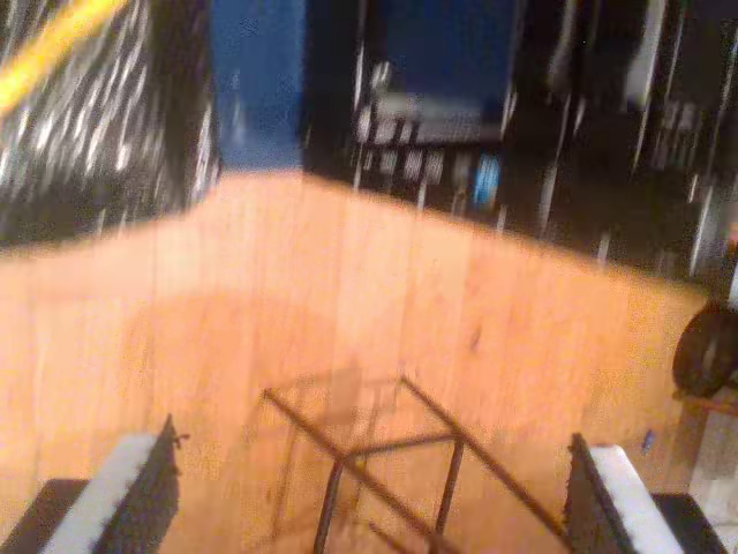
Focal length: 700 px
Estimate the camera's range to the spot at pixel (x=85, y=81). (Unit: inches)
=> 9.7 inches.
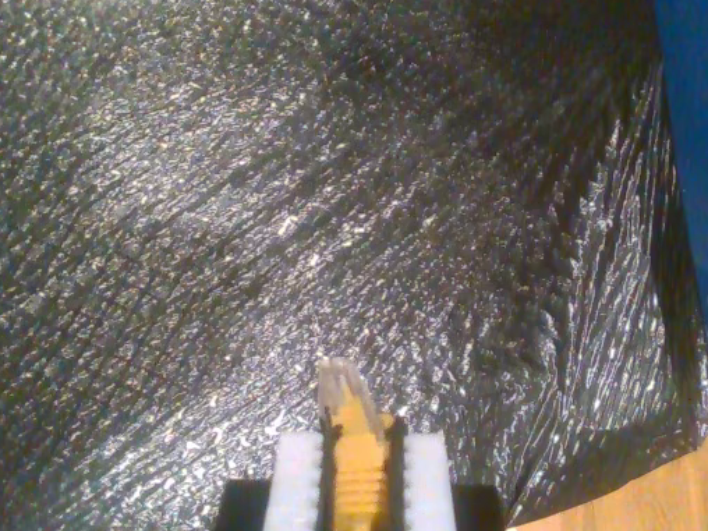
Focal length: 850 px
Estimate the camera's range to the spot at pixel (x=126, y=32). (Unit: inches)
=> 13.1 inches.
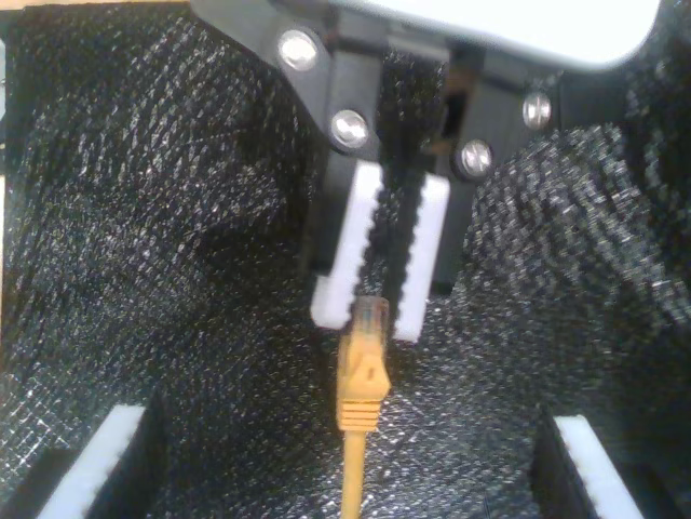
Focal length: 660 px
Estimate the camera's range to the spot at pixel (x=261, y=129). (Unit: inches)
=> 18.7 inches.
